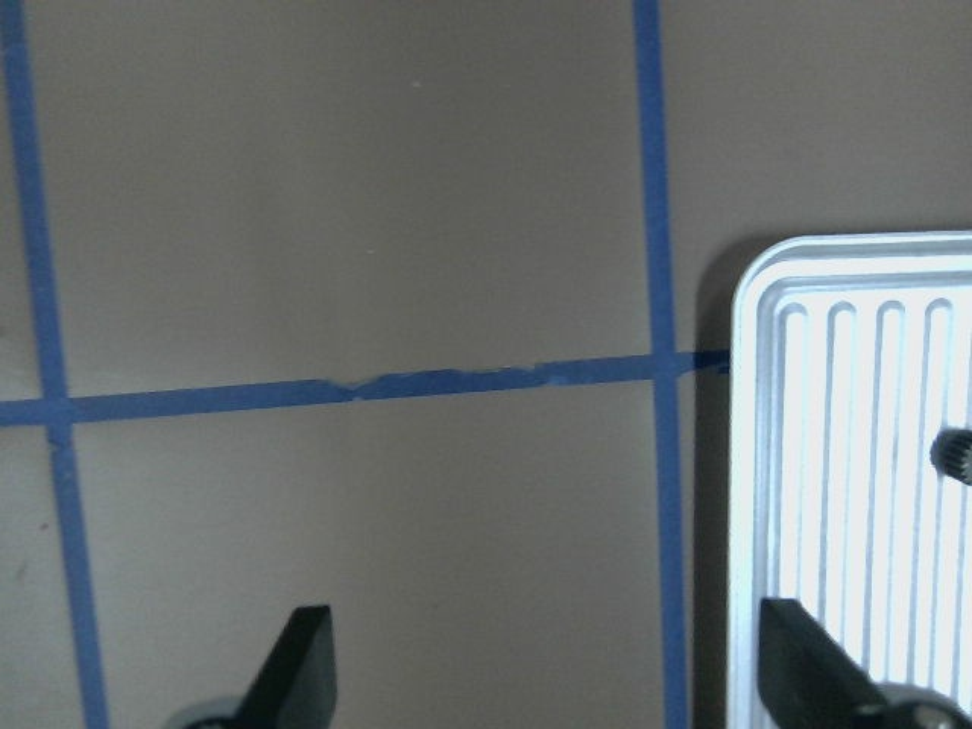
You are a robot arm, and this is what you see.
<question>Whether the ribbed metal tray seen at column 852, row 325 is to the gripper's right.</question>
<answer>yes</answer>
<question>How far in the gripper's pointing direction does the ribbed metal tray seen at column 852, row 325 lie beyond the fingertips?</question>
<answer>roughly 13.4 cm</answer>
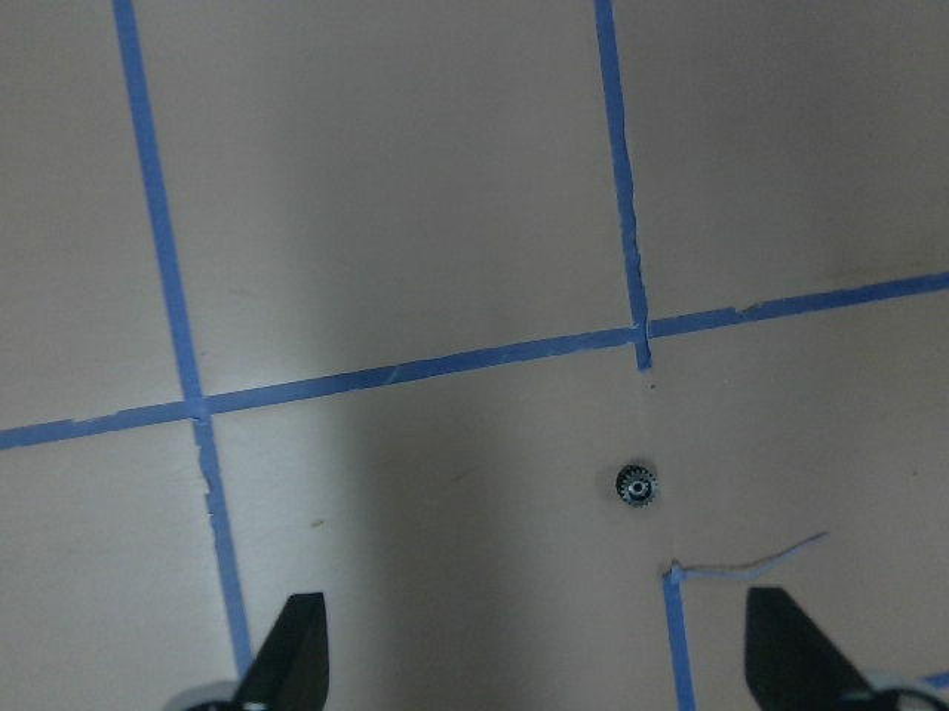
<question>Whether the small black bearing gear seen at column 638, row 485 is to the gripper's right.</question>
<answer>yes</answer>
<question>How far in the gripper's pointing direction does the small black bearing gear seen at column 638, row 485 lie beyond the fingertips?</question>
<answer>roughly 22.3 cm</answer>
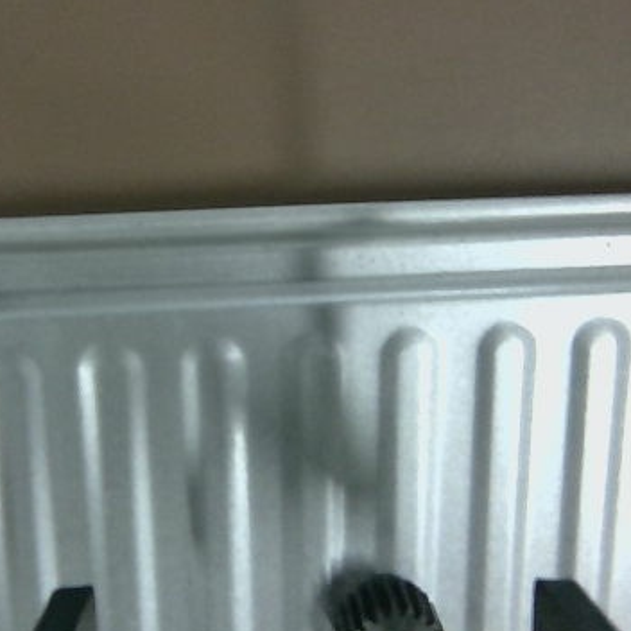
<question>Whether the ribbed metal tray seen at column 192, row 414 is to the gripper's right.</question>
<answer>no</answer>
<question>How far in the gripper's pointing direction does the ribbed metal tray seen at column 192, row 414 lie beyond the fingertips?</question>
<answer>roughly 1.4 cm</answer>
